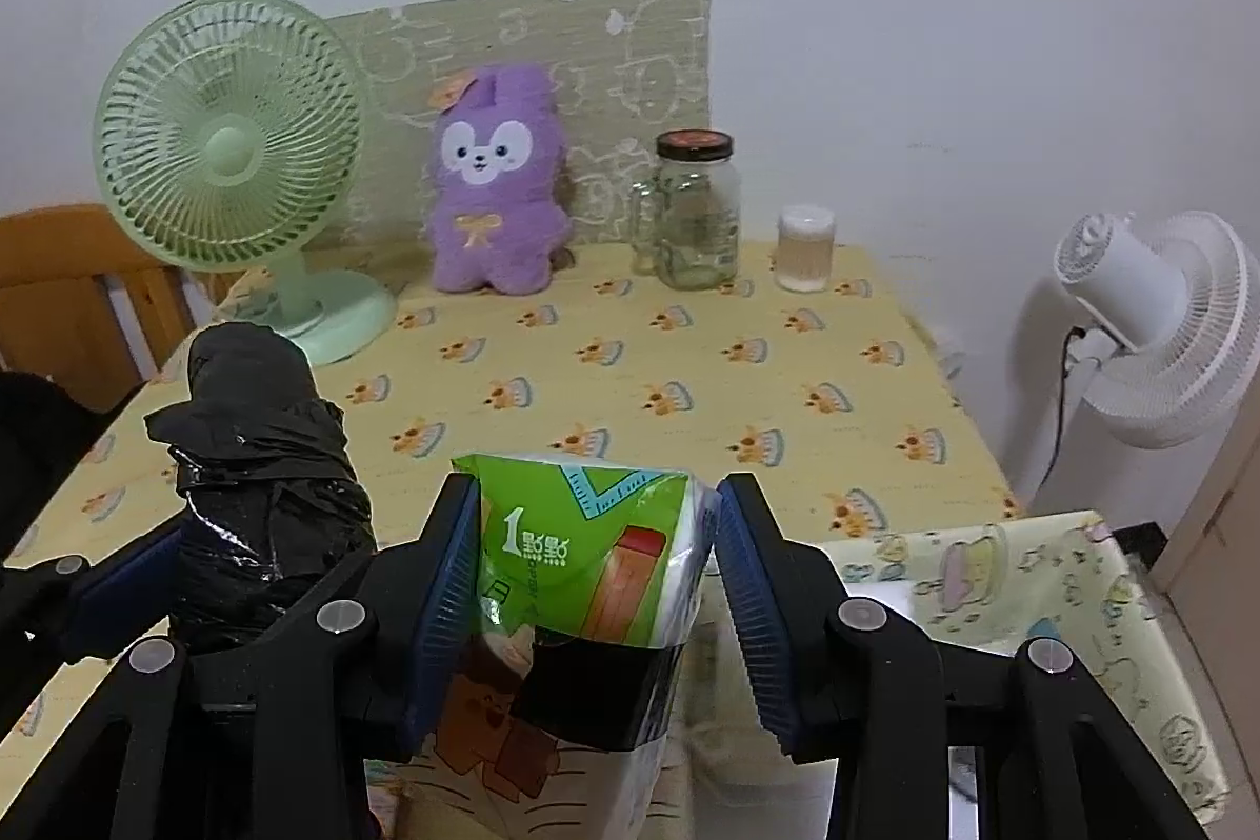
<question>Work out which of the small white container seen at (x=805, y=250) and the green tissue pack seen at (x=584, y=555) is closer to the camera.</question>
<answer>green tissue pack</answer>
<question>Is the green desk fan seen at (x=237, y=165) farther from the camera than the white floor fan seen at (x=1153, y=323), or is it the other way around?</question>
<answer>white floor fan</answer>
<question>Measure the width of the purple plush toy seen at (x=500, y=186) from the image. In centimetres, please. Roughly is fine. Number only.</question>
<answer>12</answer>
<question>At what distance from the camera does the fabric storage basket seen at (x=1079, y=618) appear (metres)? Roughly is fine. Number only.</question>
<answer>0.20</answer>
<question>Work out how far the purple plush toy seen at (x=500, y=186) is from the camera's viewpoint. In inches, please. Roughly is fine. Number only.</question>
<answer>23</answer>
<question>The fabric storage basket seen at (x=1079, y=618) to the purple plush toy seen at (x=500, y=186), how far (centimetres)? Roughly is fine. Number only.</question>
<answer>54</answer>
